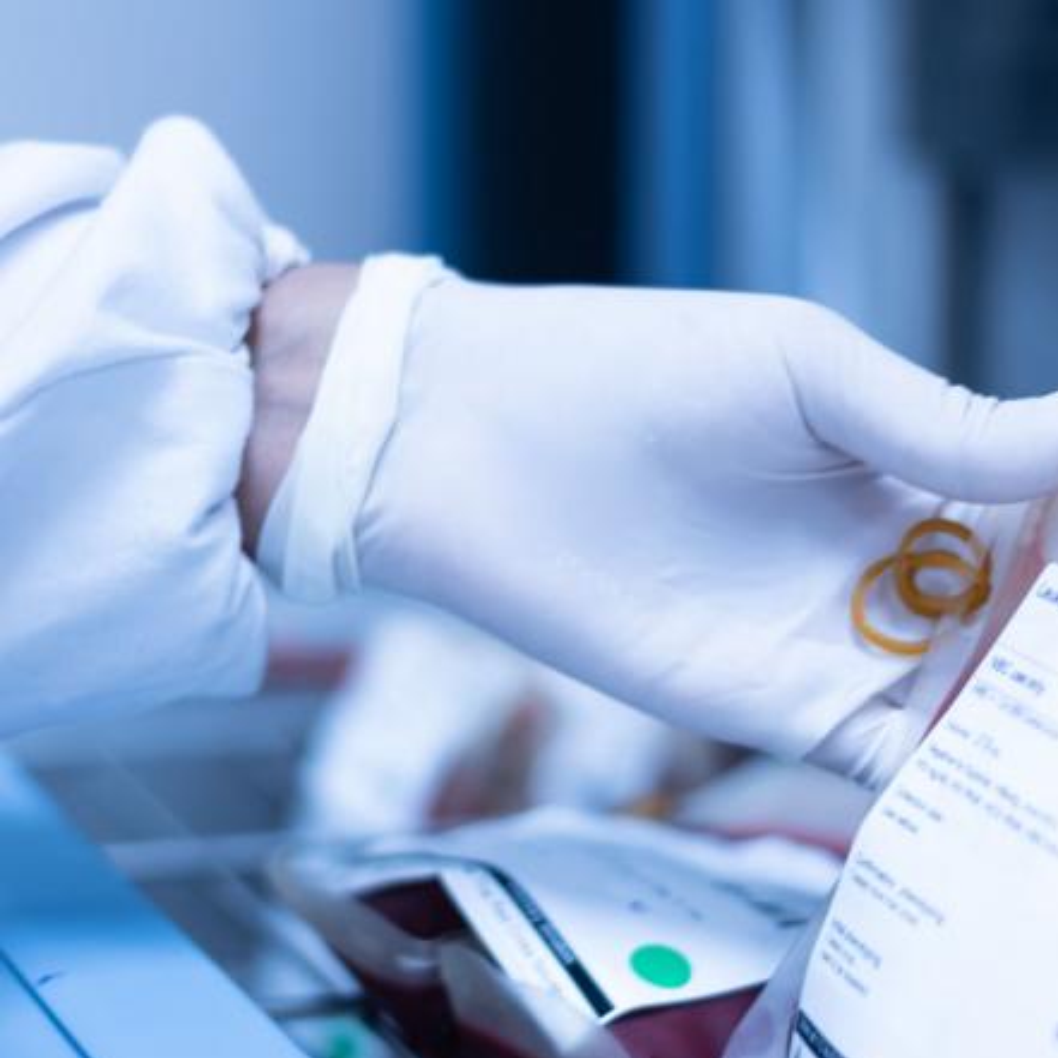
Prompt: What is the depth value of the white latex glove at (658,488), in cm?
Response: 78.7

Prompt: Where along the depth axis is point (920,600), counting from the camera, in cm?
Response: 75.7

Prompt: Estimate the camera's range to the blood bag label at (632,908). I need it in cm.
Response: 76.1

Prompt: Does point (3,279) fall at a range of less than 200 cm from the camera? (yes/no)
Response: yes

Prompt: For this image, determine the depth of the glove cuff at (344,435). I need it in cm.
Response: 78.1

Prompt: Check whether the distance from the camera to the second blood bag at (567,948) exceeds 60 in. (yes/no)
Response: no

